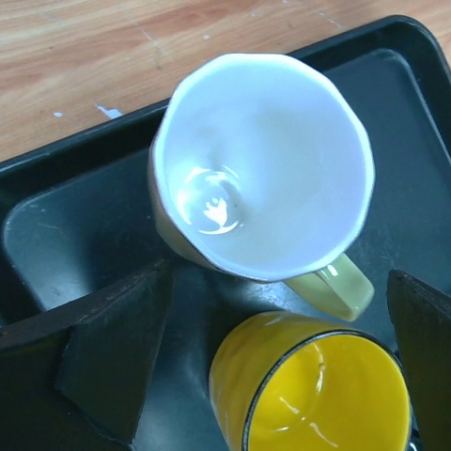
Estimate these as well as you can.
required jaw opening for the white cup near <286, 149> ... 8.0 centimeters
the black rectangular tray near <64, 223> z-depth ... 19.9 centimeters
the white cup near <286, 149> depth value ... 15.9 centimeters
